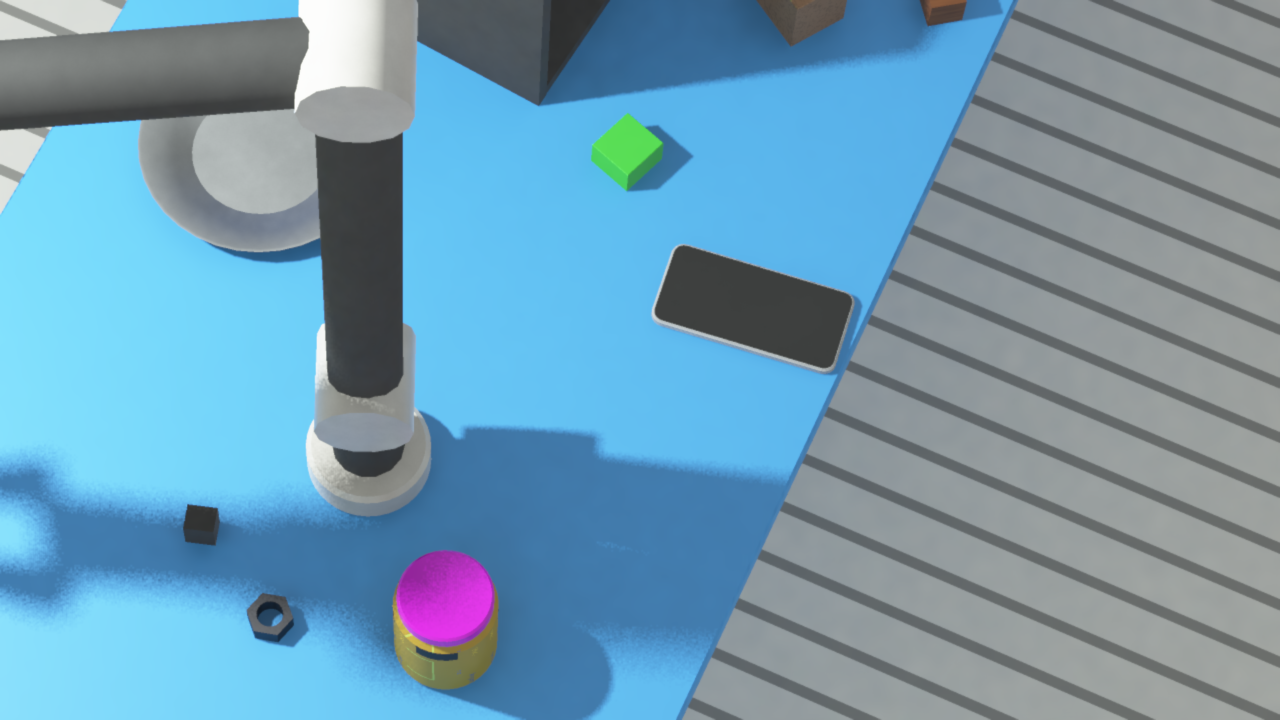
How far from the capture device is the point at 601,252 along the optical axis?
9.662ft

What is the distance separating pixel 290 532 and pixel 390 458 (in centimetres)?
10.6

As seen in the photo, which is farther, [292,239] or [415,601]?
[292,239]

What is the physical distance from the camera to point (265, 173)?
2956mm

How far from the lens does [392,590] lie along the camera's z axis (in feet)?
9.23

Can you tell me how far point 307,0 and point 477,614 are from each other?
0.61 metres

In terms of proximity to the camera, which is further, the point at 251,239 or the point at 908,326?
the point at 908,326

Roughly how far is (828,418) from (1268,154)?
1.928 ft

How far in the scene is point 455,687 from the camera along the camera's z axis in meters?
2.77

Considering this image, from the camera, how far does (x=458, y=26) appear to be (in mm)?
2956

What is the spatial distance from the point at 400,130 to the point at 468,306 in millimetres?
660

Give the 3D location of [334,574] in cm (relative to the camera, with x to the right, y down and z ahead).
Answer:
(-24.0, 16.9, 281.7)

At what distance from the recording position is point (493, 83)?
3.01 meters

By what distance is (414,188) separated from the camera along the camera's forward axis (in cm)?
296.1

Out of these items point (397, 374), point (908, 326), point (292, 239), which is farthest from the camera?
point (908, 326)

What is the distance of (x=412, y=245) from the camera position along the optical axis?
115.72 inches

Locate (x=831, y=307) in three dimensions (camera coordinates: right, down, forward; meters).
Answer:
(0.156, -0.043, 2.925)
